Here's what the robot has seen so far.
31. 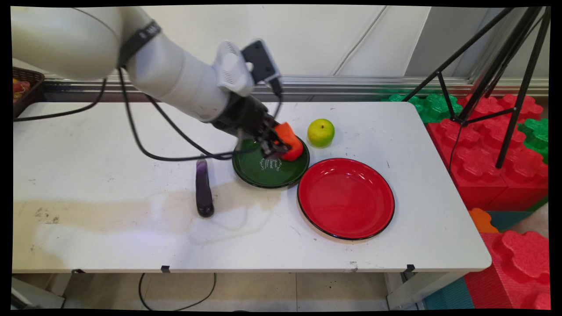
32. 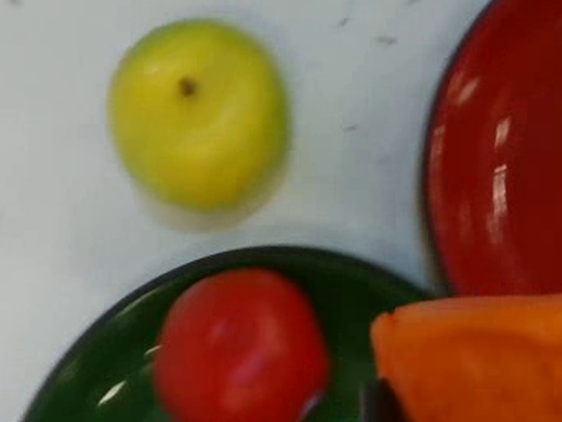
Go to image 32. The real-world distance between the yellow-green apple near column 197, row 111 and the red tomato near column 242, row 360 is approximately 4.3 inches.
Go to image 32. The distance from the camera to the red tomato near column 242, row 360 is 15.1 inches.
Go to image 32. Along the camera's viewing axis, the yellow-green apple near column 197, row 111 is 16.5 inches out.
